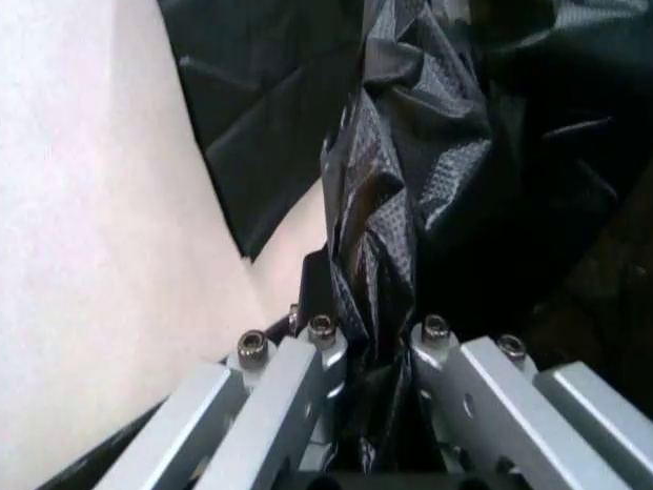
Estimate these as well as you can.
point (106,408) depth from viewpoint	43.5 centimeters.
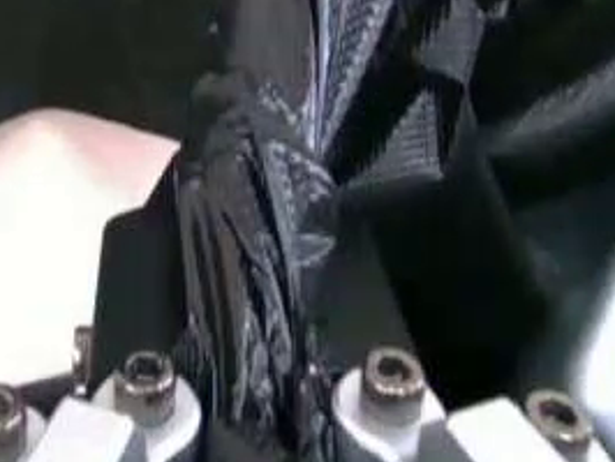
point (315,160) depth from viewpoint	11.5 centimeters.
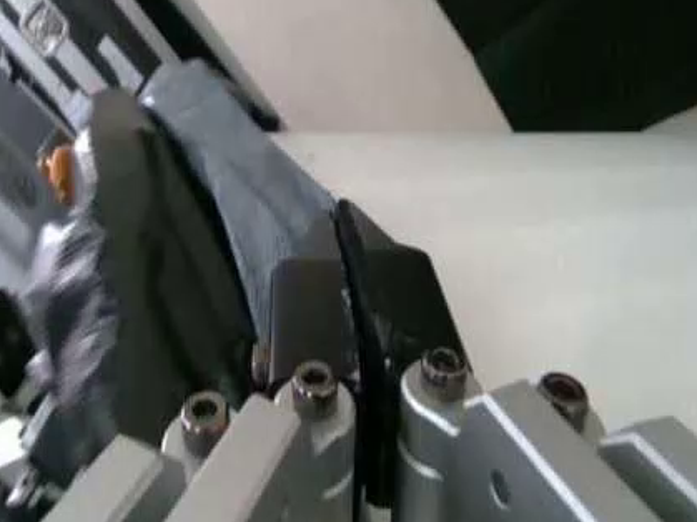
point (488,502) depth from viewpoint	8.3 centimeters.
